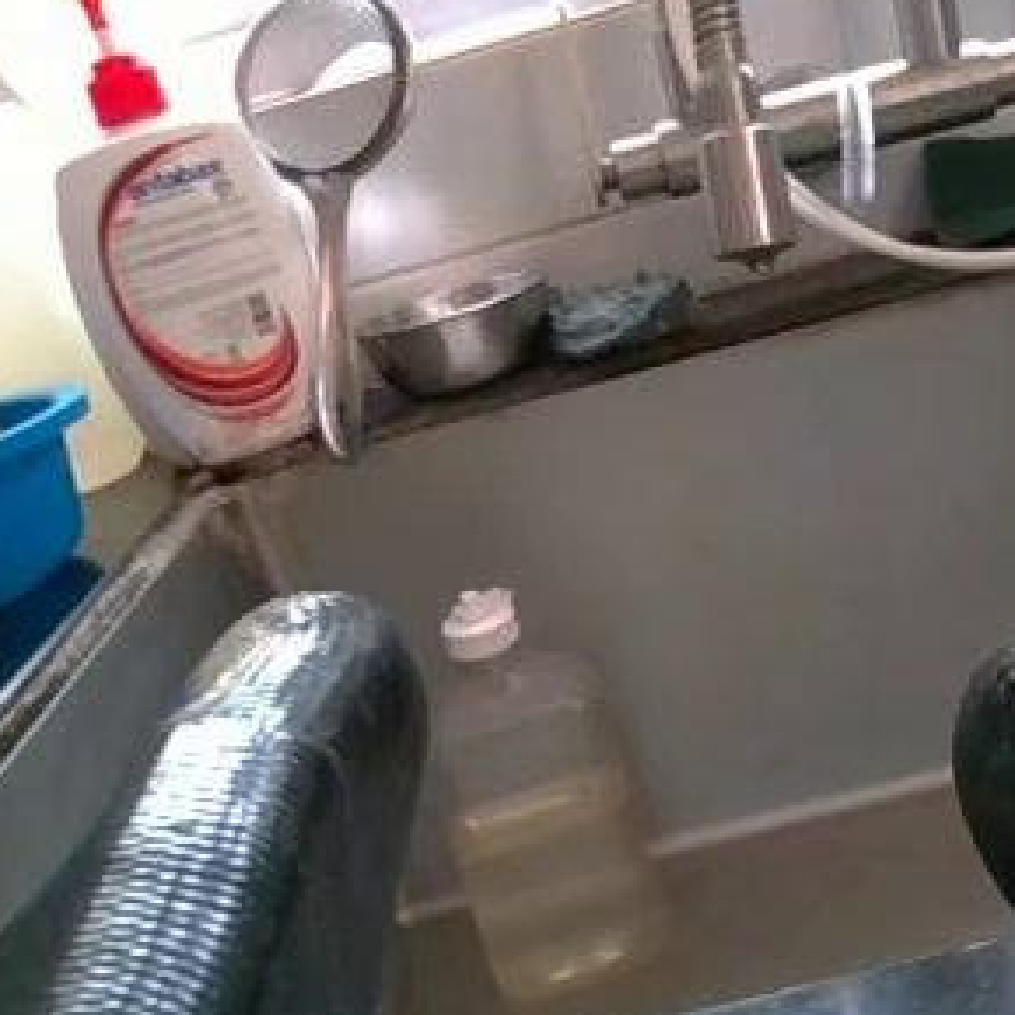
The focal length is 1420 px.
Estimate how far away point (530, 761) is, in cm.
55.7
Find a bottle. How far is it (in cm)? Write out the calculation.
Location: (561, 887)
Opposite edges: (476, 594), (587, 981)
Size in the image = √((587 - 476)² + (981 - 594)²) = 403 px
Real size ≈ 16.6 cm
Depth = focal length · real size / size in the image = 1420 · 16.6 / 403 = 58.5 cm
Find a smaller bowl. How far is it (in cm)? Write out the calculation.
Location: (460, 337)
Opposite edges: (374, 362), (543, 316)
Size in the image = √((543 - 374)² + (362 - 316)²) = 175 px
Real size ≈ 7.2 cm
Depth = focal length · real size / size in the image = 1420 · 7.2 / 175 = 58.4 cm
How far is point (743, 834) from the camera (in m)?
0.640
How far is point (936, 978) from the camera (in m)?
0.159
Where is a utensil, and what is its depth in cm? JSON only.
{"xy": [320, 75], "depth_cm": 58.3}
